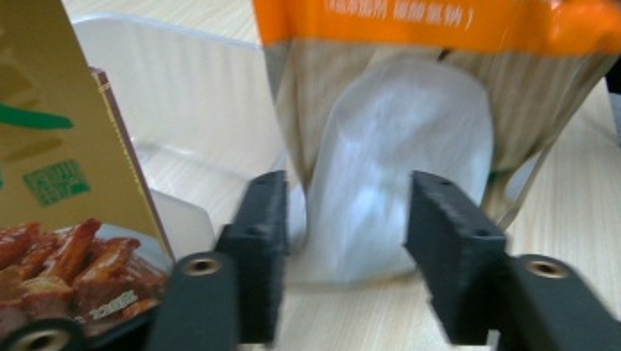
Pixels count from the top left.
(1) The point at (369,344): less than 10 cm from camera? True or false?
Solution: false
(2) camera to the point at (566,9) distance pls
[cm] Reply in plain English.
Solution: Estimated at 12.8 cm.
(3) Determine whether the point at (534,242) is positioned farther from the camera than the point at (13,194). True or false?
Solution: true
(4) What's the camera depth reading for the point at (326,325)? [cm] Reply in plain English.
Solution: I'd say 19.9 cm.
(5) Depth check: is the point at (97,350) in front of the point at (274,188) from the camera's point of view? True or false?
Solution: true
(6) I want to know how far the point at (369,344) is from the point at (566,9). [cm] Reply in plain English.
Solution: Close to 16.3 cm.
(7) Kindly provide the distance between the point at (13,194) and the point at (97,350). [cm] Reply in plain English.
Solution: Best guess: 8.0 cm.
